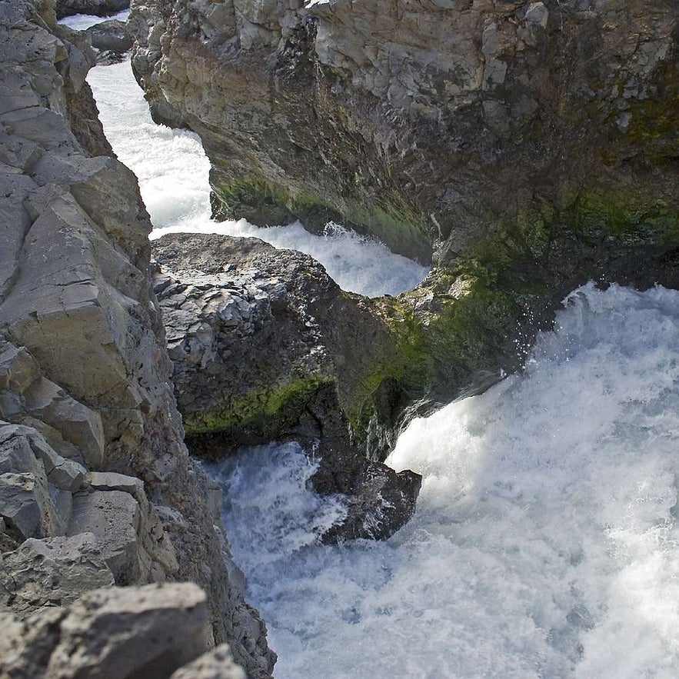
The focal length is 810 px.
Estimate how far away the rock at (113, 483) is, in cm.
496.1
